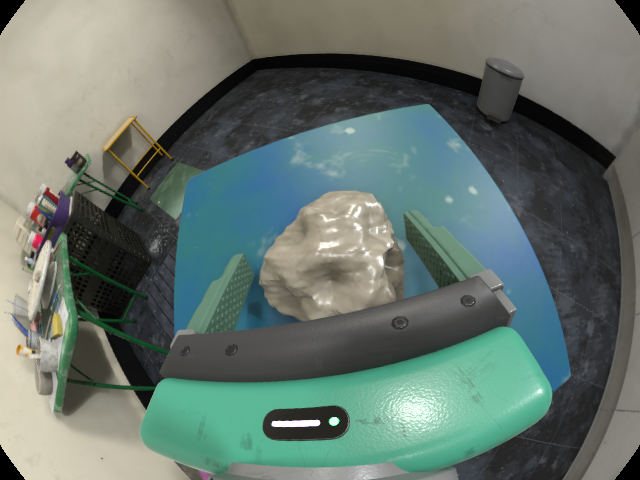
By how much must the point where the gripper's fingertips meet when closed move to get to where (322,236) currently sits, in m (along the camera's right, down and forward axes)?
(-0.001, -0.006, -0.016)

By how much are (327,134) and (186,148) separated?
179.8 cm

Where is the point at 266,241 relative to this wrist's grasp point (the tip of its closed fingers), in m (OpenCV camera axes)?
(-0.048, -0.003, 0.037)

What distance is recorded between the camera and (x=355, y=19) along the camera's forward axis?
1087mm

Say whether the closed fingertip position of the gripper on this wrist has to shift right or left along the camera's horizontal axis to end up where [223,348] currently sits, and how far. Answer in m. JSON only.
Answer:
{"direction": "left", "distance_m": 0.034}

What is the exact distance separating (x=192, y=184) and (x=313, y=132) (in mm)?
162

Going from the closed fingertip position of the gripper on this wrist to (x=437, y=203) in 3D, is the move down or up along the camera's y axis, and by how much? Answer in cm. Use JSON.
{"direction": "up", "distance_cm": 3.4}

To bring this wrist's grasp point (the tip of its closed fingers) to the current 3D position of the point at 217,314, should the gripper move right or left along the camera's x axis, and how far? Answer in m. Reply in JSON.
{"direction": "left", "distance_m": 0.055}

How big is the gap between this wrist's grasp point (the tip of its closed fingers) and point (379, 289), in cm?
4.9

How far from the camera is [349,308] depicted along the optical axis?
12.4 centimetres

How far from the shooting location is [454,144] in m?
0.193

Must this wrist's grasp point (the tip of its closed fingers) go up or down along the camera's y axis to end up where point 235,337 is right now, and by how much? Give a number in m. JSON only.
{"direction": "down", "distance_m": 0.028}

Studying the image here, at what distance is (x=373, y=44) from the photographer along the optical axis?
122.9 cm

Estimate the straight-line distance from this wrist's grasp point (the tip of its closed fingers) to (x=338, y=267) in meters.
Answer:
0.026

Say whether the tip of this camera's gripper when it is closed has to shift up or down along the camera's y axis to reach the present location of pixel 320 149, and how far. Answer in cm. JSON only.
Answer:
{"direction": "up", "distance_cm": 9.8}

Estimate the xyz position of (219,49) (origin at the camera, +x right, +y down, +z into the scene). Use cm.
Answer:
(-95.6, -181.2, 149.6)

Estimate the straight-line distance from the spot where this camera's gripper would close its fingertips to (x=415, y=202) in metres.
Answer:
0.086

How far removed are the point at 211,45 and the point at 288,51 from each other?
29.21 inches

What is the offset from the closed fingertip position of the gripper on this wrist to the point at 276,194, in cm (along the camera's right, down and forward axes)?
(-4.4, -4.7, 5.8)

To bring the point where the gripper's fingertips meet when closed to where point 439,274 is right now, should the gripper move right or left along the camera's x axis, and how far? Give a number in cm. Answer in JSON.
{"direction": "right", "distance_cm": 5.3}
